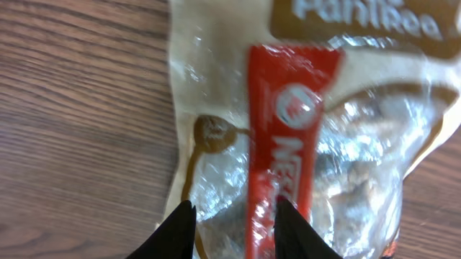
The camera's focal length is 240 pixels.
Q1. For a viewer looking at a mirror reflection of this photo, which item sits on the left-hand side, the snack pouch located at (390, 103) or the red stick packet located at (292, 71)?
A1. the snack pouch

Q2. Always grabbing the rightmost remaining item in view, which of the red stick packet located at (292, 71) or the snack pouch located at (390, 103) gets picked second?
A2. the red stick packet

